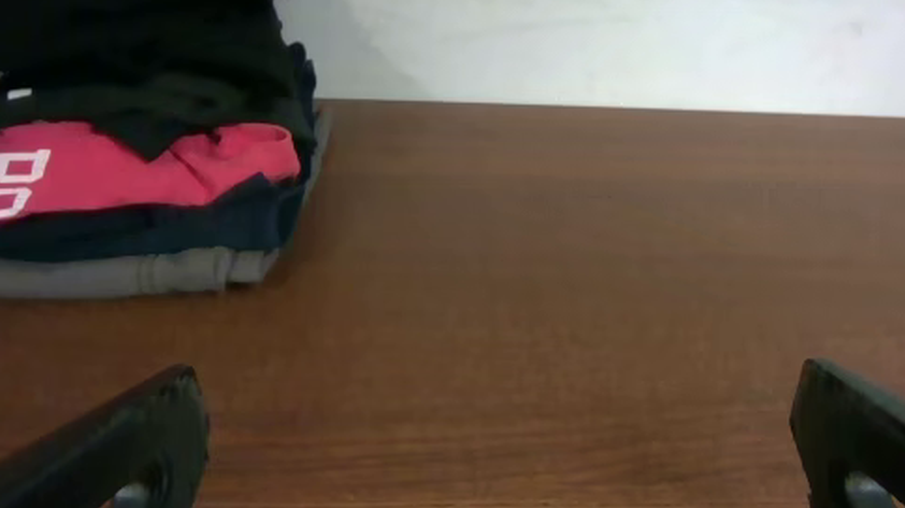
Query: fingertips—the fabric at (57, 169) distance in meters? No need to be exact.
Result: Approximately 0.35 m.
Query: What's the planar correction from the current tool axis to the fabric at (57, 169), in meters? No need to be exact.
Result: 0.25 m left, then 0.07 m down.
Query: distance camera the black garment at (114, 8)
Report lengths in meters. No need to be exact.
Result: Approximately 0.34 m.
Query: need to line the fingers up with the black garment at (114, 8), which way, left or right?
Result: Left.
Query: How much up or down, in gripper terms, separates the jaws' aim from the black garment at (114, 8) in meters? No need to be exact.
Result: 0.01 m up.
